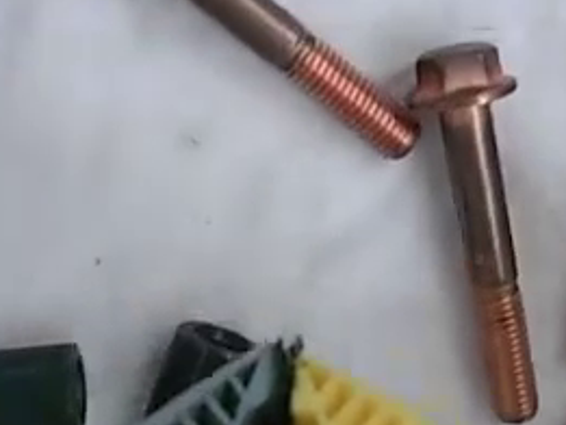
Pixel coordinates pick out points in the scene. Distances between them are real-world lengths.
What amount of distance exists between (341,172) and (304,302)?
0.091 ft

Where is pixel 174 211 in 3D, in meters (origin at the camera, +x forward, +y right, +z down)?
(0.196, -0.021, 0.000)

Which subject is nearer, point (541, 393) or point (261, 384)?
point (261, 384)

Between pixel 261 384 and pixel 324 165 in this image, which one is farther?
pixel 324 165

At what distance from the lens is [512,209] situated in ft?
0.657

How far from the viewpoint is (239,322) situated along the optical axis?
20.0 cm

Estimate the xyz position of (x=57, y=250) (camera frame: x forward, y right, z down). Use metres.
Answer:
(0.196, -0.044, 0.007)

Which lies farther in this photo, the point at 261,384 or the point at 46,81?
the point at 46,81

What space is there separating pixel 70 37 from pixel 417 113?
0.226 feet

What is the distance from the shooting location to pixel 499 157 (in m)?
0.188

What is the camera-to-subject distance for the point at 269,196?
0.646 feet

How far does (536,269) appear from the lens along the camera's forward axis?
0.201 m

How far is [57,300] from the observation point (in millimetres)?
197

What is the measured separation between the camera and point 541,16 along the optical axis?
193 millimetres

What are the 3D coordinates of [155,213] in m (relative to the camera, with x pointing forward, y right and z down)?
(0.196, -0.025, 0.000)

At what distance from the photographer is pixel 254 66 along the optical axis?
0.633 ft

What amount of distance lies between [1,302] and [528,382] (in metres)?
0.106

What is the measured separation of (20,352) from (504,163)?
0.102 m

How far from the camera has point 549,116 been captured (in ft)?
0.646

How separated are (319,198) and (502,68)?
0.146 ft

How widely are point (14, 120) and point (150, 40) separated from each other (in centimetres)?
3.0
